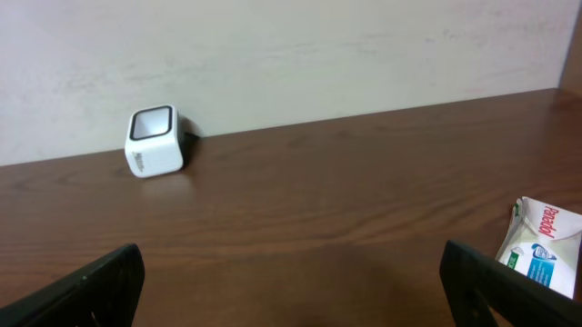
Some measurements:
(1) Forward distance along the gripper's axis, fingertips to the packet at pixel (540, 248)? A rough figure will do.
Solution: about 13 centimeters
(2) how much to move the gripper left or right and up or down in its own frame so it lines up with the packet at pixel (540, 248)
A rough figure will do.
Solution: 21 centimeters right, 10 centimeters down
